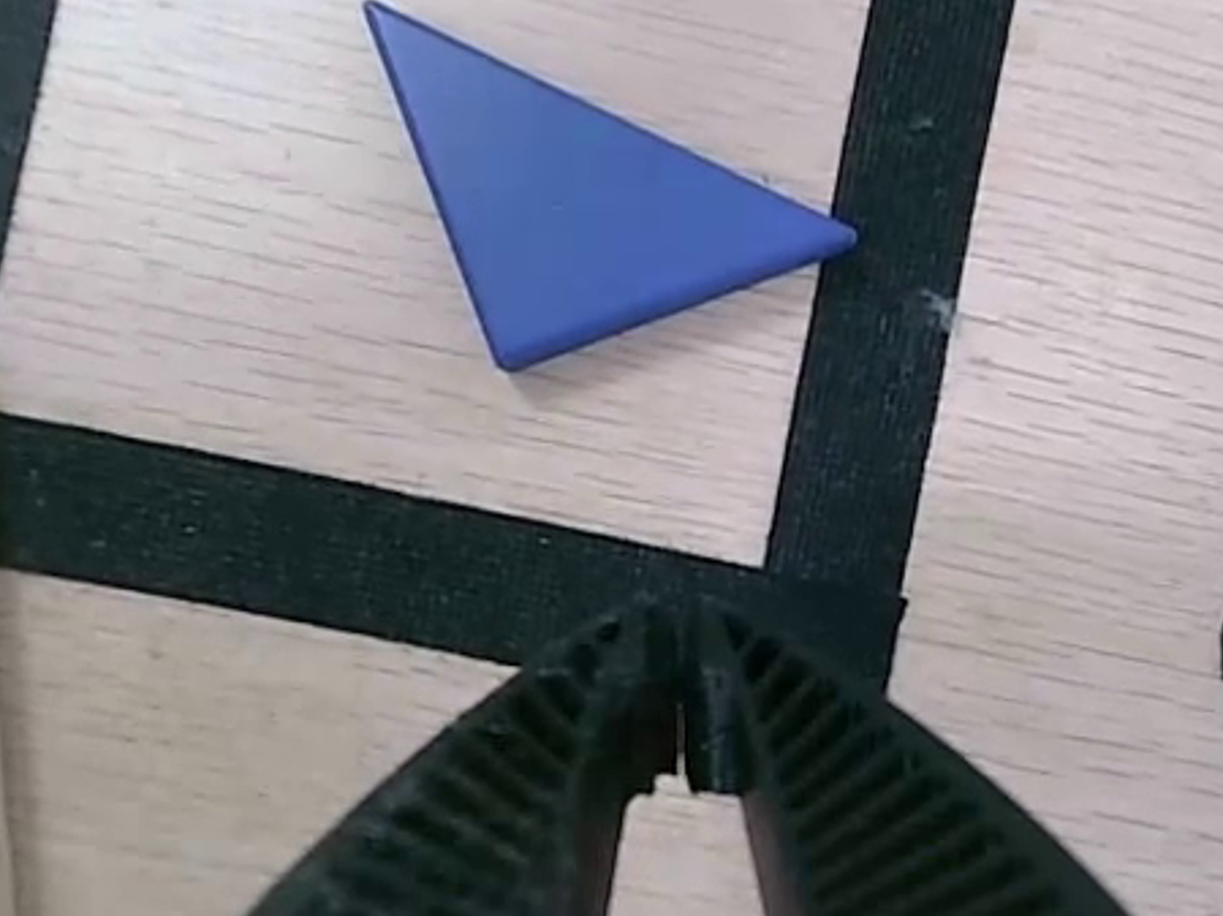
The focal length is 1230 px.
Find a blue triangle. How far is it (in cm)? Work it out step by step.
Pixel: (580, 207)
Edge pixels: (495, 362), (614, 115)
Span in the image = sqrt((614 - 495)^2 + (362 - 115)^2) = 274 px
True span: about 3.4 cm
Depth = focal length * true span / span in the image = 1230 * 3.4 / 274 = 15.3 cm
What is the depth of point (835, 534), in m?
0.161
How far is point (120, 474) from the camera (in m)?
0.155
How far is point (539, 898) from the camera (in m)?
0.090
